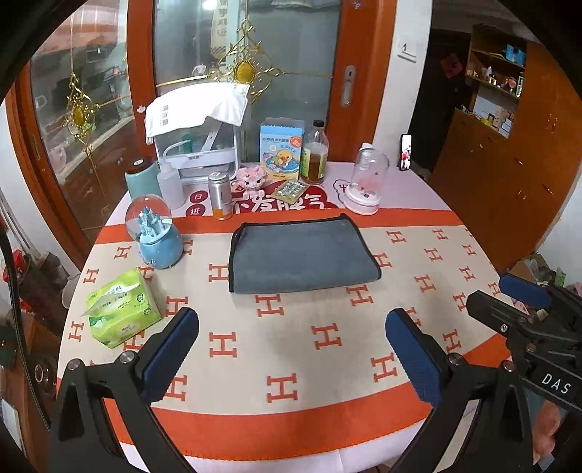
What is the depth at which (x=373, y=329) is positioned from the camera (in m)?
0.365

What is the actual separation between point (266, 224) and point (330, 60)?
60.7 cm

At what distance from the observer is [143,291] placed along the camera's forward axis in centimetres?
31.7

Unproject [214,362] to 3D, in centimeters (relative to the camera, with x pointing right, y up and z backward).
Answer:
(-12.0, -18.5, -30.9)

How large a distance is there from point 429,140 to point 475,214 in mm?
1375

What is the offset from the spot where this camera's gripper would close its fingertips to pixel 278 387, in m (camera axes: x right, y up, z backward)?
(-0.017, -0.179, -0.161)

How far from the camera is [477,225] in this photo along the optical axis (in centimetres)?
150.7

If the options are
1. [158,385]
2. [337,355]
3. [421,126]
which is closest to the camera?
[158,385]

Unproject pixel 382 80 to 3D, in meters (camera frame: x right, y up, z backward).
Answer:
(0.330, 0.588, -0.580)

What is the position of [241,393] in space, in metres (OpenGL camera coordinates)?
(-0.072, -0.221, -0.280)

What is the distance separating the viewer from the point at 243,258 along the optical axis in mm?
440

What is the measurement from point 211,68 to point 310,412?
895mm

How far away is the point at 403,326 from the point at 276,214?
1.619 feet

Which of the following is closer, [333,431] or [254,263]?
[333,431]

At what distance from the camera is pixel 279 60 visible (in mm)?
533

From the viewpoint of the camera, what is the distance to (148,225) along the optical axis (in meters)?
0.367

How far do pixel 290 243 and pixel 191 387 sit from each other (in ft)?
1.118

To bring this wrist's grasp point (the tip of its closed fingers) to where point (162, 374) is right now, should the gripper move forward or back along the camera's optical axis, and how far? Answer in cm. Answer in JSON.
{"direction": "back", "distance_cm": 6.2}

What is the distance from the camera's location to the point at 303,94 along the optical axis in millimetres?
641

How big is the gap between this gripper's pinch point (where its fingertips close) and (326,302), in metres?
0.286

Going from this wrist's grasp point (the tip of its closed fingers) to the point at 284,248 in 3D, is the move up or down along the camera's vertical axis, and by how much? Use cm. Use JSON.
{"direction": "up", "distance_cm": 3.1}

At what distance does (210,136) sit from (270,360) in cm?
56.5

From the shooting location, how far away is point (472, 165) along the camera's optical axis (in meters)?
1.435

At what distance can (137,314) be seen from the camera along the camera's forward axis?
11.50 inches

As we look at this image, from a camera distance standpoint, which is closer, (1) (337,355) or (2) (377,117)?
(1) (337,355)

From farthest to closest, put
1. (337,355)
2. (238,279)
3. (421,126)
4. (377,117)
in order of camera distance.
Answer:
(421,126)
(377,117)
(238,279)
(337,355)
